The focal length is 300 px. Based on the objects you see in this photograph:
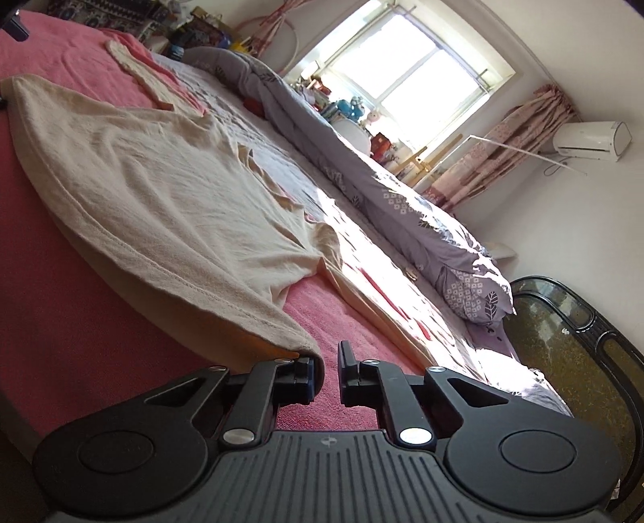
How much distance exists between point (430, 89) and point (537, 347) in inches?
110.57

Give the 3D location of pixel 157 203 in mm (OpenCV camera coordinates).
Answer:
(-135, -58, 205)

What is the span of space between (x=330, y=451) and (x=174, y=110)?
54.9 cm

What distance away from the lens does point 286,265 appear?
0.34 m

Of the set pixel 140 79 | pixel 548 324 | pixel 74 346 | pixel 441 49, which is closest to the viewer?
pixel 74 346

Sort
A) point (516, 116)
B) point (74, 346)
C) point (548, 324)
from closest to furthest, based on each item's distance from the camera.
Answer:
point (74, 346)
point (548, 324)
point (516, 116)

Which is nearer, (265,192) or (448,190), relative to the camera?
(265,192)

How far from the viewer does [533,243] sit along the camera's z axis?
5.673 ft

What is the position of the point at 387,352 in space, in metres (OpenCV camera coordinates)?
(0.087, 0.112, 0.432)

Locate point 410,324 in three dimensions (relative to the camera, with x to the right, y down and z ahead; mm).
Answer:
(181, 105, 648)

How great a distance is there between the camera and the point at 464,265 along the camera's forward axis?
1.19 m

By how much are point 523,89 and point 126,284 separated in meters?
3.30

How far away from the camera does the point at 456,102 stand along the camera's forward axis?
263.0 cm

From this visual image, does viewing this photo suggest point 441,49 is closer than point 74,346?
No

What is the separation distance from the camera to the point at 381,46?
2.61 meters

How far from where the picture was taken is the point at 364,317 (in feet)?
1.51

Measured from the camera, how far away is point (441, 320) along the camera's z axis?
916 mm

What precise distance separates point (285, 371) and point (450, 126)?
3.03 metres

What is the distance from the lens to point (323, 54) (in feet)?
8.20

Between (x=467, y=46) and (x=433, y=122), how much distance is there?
103.5 centimetres

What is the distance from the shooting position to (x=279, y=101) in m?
1.09

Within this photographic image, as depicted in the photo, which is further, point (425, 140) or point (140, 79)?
point (425, 140)

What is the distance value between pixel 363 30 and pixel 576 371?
362.3cm
